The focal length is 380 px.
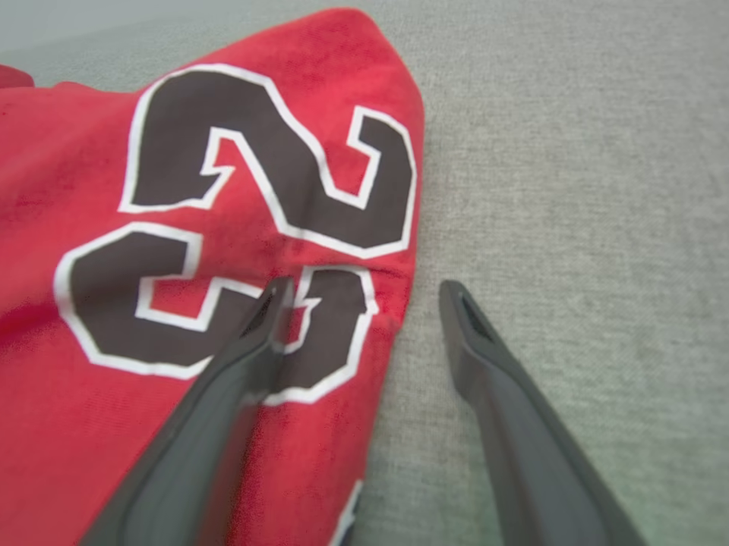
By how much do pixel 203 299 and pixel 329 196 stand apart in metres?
0.04

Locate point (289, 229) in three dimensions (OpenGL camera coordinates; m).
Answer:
(-0.019, 0.011, -0.096)

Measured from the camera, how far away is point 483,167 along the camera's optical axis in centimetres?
12.5

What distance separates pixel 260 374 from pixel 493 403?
49 mm

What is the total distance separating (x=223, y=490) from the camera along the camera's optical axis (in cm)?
6.4

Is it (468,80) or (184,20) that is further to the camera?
(184,20)

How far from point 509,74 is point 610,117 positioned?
46 mm

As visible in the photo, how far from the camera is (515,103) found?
0.14 metres

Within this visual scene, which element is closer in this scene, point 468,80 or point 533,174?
point 533,174

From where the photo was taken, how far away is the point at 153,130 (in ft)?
0.33

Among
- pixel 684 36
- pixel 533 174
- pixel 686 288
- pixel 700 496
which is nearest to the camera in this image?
pixel 700 496

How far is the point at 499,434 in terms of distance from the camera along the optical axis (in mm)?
68

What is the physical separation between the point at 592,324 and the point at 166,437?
0.317 feet

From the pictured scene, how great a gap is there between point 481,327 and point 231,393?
57 millimetres

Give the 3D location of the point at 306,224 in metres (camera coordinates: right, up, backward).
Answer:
(-0.015, 0.013, -0.098)

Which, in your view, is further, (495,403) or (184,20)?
(184,20)

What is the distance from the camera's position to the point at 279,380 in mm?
88

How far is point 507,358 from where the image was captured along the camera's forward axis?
0.08 m

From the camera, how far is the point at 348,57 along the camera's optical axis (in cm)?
10.8

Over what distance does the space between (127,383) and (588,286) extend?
0.393 feet

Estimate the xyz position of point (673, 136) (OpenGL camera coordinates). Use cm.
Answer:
(10.4, 4.6, -11.9)

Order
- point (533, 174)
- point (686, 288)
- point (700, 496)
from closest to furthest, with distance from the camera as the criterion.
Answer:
point (700, 496), point (686, 288), point (533, 174)

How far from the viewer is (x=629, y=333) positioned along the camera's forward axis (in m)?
0.09
